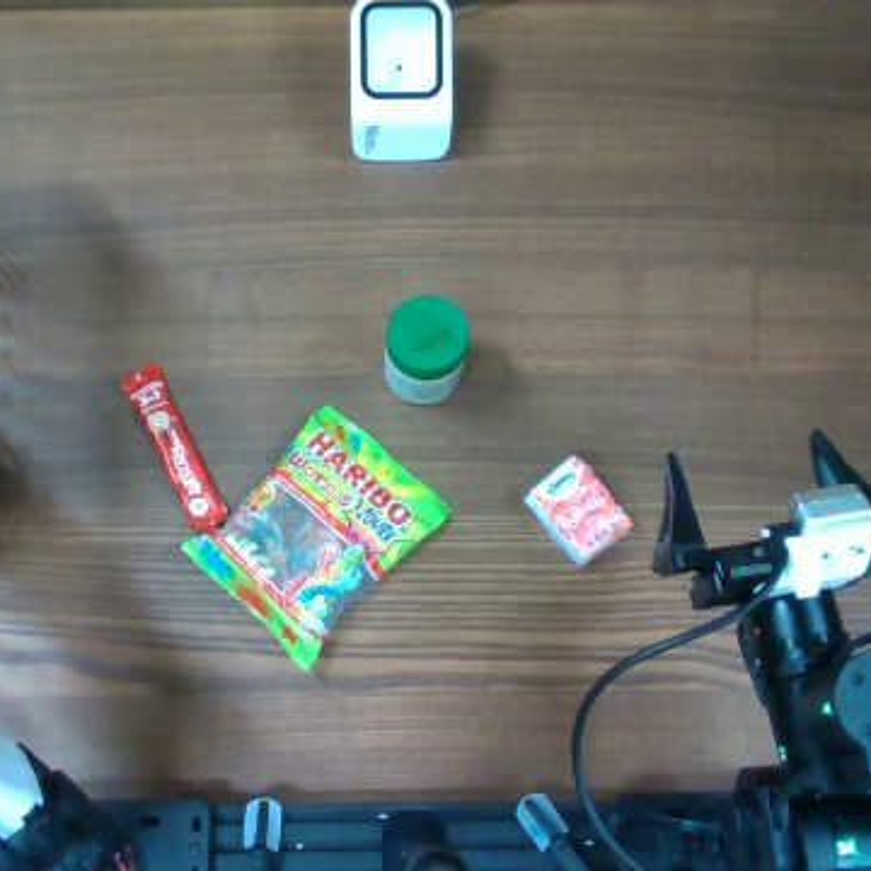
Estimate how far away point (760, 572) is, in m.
0.68
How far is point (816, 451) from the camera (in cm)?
73.9
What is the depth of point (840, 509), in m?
0.74
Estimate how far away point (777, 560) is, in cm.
67.8
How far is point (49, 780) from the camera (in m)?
0.72
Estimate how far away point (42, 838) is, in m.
0.68
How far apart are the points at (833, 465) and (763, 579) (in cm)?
9.9
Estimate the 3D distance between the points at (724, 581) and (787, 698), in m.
0.08
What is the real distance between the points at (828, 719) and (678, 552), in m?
0.13
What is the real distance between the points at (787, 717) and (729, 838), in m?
0.11
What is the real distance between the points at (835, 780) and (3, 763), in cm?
48.6
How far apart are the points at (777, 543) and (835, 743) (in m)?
0.13
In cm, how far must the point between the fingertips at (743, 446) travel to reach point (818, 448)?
4.9
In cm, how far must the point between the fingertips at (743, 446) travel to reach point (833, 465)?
5.7
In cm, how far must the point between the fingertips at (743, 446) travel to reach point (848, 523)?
8.1
